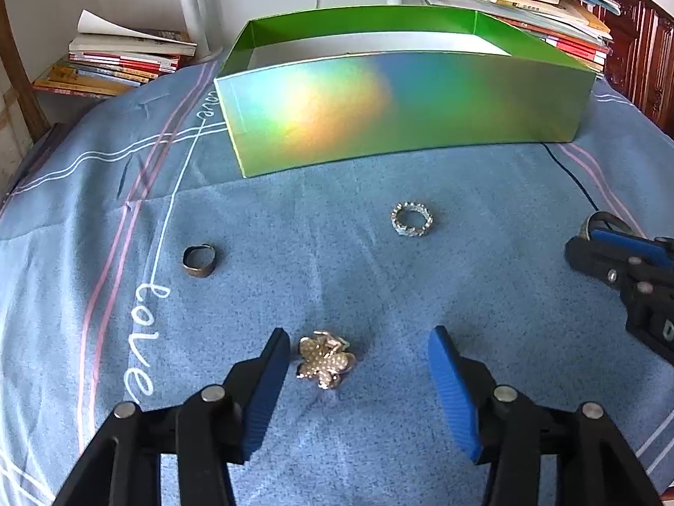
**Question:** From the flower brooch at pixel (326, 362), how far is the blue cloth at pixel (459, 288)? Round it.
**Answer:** 7 centimetres

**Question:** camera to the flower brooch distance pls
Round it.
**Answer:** 12 centimetres

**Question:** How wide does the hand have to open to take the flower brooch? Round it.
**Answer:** 2 centimetres

